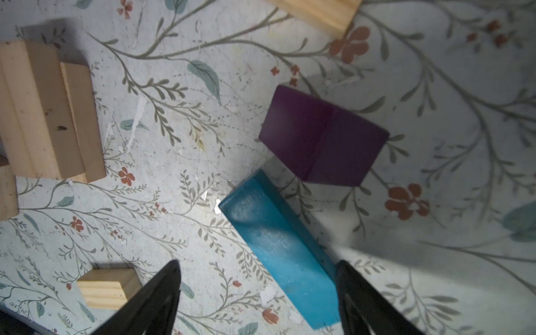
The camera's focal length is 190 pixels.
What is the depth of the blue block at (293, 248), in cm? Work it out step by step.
Physical span ≈ 3.2 cm
Edge pixels: (267, 269), (311, 236)
Span in pixels = √((311 − 267)² + (269 − 236)²) = 55 px
Depth = focal length × physical span ÷ span in pixels = 190 × 3.2 ÷ 55 = 11.1 cm
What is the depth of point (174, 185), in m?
0.131
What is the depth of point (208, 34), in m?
0.100
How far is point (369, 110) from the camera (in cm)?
8.8
